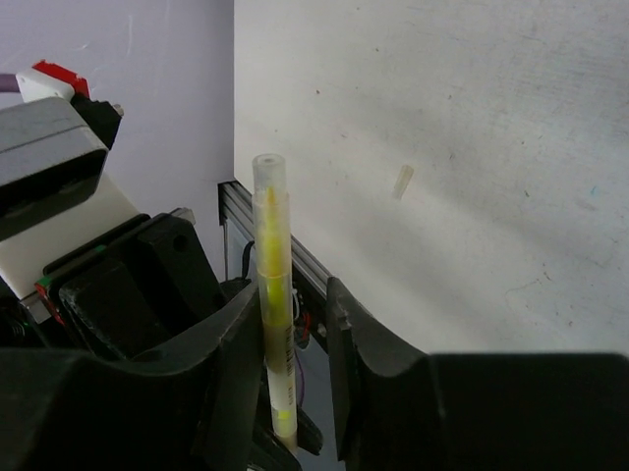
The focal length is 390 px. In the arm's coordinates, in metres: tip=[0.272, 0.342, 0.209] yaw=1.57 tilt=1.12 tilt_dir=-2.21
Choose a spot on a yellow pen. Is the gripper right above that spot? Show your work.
Yellow pen: pixel (273, 262)
Going straight down, the gripper lands at: (561, 220)
Offset right in the image ≈ 0.024 m (as if seen from straight overhead; perspective puts the point's pixel left of the landing spot)
Offset up in the image ≈ 0.021 m (as if seen from straight overhead; perspective puts the point's pixel below the landing spot)
Image right, in the arm's axes = (cos(yaw), sin(yaw)) = (cos(1.57), sin(1.57)) = (0.001, 1.000)
Image up, in the arm's axes = (-sin(yaw), cos(yaw)) = (-1.000, 0.001)
Move = offset right · image right + offset up · image up = 0.024 · (0.001, 1.000) + 0.021 · (-1.000, 0.001) = (-0.021, 0.024) m
New position = tip + move = (0.272, 0.342) + (-0.021, 0.024) = (0.251, 0.366) m
Length of the move = √((-0.021)² + 0.024²) = 0.032 m
Lined up (within 0.02 m)? 0.032 ≥ 0.02, so no
